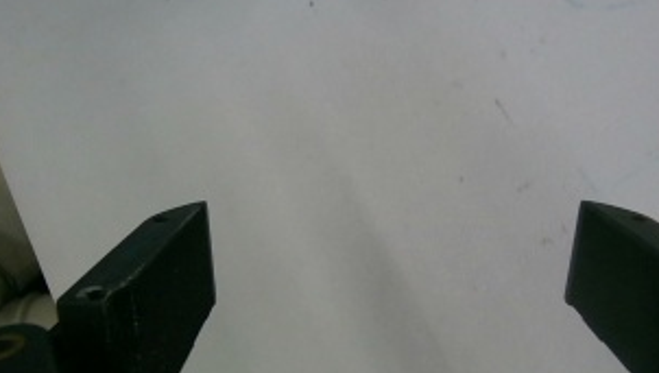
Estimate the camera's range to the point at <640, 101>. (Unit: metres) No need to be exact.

About 0.23 metres.

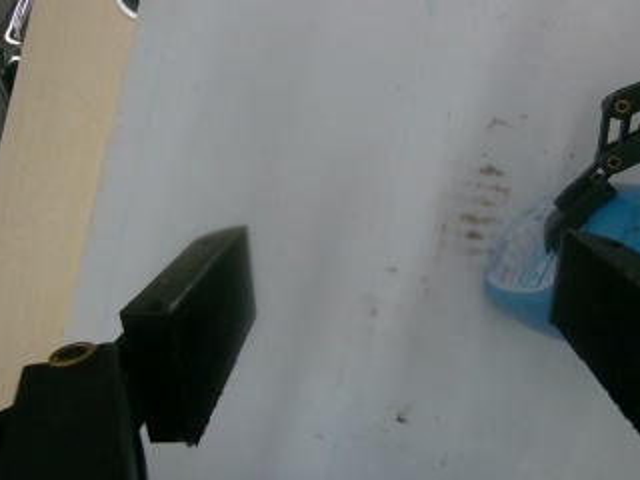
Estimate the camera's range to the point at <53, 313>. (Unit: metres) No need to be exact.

About 0.35 metres.

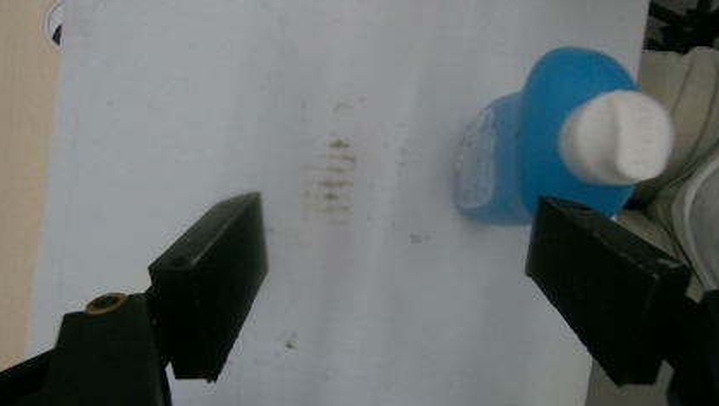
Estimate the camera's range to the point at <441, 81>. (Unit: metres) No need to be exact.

About 0.32 metres.

